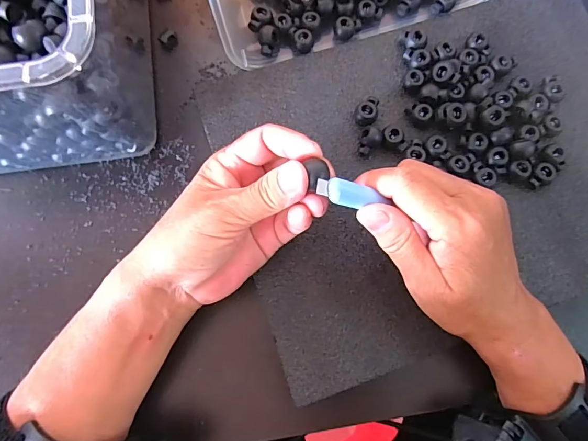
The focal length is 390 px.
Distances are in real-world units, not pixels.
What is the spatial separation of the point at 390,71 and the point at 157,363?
0.275m

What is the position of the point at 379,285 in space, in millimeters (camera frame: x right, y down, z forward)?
(62, 47, 280)

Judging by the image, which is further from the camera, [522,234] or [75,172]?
[75,172]

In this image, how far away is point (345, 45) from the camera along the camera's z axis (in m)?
0.321

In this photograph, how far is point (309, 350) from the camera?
0.270 meters

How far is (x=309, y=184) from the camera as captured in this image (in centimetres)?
20.5

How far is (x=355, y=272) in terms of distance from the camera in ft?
0.931

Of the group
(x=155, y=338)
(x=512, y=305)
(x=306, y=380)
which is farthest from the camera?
(x=306, y=380)

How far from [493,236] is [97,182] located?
0.283 m

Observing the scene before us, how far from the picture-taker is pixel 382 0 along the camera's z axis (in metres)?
0.327

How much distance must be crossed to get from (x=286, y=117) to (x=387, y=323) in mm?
174

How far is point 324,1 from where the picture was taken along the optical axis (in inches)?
12.63

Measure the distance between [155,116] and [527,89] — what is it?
0.294 m

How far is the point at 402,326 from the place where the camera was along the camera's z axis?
0.273 meters

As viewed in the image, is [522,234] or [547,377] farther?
[522,234]

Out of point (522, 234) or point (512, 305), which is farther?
point (522, 234)

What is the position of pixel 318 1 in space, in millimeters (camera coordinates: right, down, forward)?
(21, -179, 321)

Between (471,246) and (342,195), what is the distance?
72 mm

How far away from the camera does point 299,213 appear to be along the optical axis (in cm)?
21.7

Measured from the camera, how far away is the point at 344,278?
28.3cm

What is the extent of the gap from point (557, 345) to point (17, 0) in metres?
0.368

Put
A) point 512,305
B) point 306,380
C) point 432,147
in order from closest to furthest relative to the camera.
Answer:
point 512,305 < point 306,380 < point 432,147

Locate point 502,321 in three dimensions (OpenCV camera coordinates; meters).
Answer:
(0.119, 0.057, 0.215)
